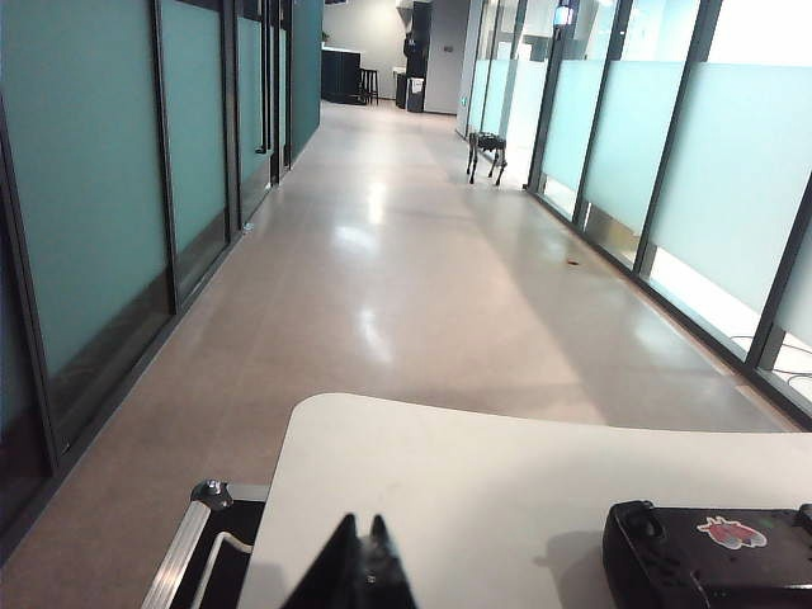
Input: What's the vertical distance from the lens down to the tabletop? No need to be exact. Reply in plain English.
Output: The lens's height over the tabletop is 333 millimeters.
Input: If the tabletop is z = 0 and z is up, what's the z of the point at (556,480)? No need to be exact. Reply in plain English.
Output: Relative to the tabletop, the height of the point at (556,480) is 0 millimeters.
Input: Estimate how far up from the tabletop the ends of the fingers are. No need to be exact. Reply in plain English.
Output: The fingertips are 262 millimeters off the tabletop.
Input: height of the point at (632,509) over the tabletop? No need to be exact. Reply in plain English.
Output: The point at (632,509) is 39 millimeters above the tabletop.
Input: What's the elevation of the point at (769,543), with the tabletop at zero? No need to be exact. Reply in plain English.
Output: Relative to the tabletop, the height of the point at (769,543) is 28 millimeters.
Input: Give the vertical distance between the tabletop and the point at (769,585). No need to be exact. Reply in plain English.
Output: Measured up from the tabletop, the point at (769,585) is at 26 millimeters.
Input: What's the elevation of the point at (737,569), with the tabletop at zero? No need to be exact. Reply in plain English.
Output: The point at (737,569) is 27 millimeters above the tabletop.
